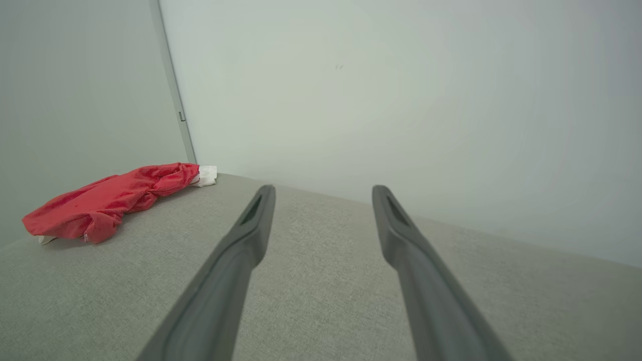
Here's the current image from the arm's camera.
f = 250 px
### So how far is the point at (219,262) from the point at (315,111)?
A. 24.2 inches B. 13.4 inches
A

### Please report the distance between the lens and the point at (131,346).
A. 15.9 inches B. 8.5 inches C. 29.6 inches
B

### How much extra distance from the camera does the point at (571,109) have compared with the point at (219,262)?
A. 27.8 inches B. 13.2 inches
B

